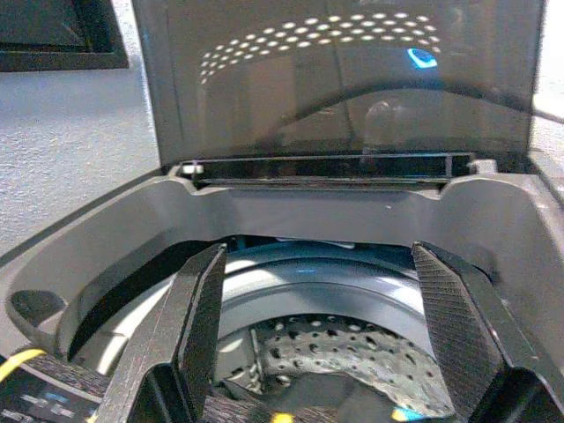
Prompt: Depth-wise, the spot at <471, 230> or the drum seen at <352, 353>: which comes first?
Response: The spot at <471, 230>.

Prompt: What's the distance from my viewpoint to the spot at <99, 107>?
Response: 0.566 meters.

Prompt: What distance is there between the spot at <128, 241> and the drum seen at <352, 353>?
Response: 0.369 meters.

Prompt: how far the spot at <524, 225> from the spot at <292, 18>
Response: 0.298 meters.

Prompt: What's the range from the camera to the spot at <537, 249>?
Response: 0.245 meters.

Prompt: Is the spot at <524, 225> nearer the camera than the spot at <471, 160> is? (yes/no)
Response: Yes.

